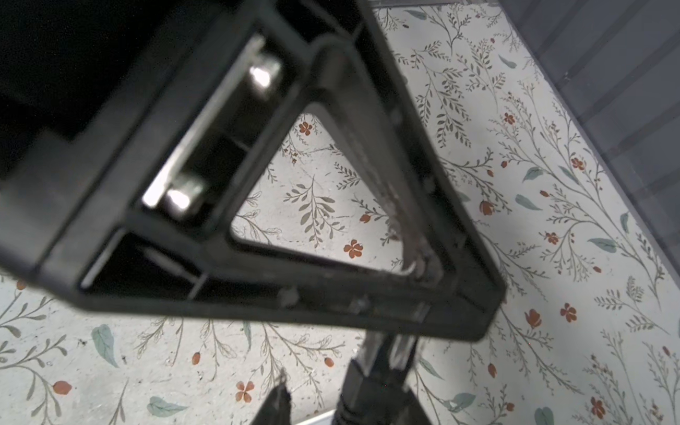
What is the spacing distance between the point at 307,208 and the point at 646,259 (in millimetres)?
366

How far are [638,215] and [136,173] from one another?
530 millimetres

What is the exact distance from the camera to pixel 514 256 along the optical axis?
13.68 inches

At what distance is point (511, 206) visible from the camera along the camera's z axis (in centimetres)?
37.0

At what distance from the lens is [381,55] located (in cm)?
6.1

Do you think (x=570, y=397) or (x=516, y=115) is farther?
(x=516, y=115)

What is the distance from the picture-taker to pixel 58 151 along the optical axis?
46 mm

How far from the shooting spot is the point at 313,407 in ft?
0.868

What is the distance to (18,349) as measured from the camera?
9.62 inches

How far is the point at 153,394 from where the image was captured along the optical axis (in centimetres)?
24.9

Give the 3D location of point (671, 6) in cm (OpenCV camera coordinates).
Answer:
(34.3, -20.0, 35.7)

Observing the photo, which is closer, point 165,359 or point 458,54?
point 165,359

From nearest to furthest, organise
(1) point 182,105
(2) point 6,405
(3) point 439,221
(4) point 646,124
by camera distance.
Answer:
(1) point 182,105
(3) point 439,221
(2) point 6,405
(4) point 646,124

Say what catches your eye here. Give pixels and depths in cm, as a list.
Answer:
- floral tabletop (21,386): 23.7 cm

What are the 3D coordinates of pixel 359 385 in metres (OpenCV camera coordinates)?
(0.004, 0.036, 0.080)

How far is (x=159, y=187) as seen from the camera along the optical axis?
50 millimetres

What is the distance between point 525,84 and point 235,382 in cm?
45.8

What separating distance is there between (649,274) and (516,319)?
0.570 ft
